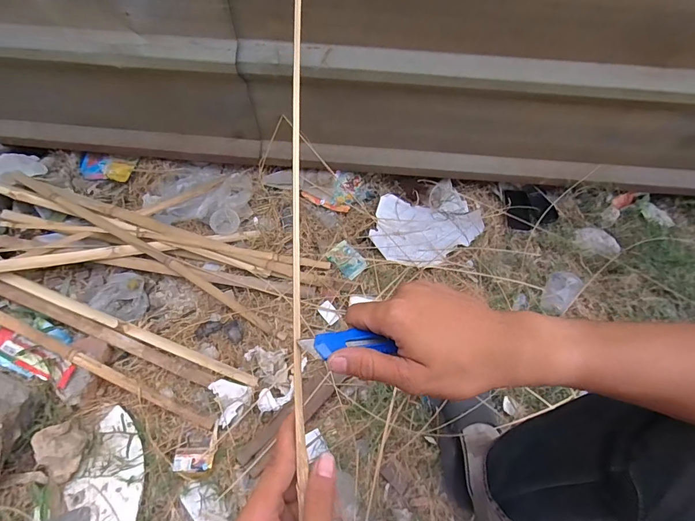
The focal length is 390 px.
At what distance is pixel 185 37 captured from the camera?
77.7 cm

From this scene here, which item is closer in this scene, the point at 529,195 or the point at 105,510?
the point at 105,510

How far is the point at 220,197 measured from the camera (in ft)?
3.15

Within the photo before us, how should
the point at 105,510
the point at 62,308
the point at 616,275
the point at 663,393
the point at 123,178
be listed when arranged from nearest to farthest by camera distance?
1. the point at 663,393
2. the point at 105,510
3. the point at 62,308
4. the point at 616,275
5. the point at 123,178

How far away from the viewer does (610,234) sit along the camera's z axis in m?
0.98

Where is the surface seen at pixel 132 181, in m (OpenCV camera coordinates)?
(-0.572, -0.211, 1.026)

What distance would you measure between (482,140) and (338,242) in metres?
0.46

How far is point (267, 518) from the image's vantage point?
27.2 cm

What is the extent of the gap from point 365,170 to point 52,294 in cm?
78.0

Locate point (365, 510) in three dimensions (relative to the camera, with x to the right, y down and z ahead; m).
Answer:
(0.033, 0.448, 0.690)

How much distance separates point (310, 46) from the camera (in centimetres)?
76.8

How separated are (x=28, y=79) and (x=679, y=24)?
1381 millimetres

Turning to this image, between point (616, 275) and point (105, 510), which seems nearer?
point (105, 510)

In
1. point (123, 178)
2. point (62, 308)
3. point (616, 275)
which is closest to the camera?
point (62, 308)

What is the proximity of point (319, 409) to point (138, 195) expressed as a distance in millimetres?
727

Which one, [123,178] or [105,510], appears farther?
[123,178]

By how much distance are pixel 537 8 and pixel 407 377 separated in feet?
2.52

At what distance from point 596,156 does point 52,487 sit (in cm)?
134.8

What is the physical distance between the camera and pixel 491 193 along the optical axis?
1.05 meters

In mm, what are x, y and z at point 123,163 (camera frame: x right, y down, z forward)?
(-601, -259, 1034)

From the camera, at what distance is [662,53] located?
731 millimetres

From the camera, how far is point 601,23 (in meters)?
0.72

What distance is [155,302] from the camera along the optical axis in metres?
0.86
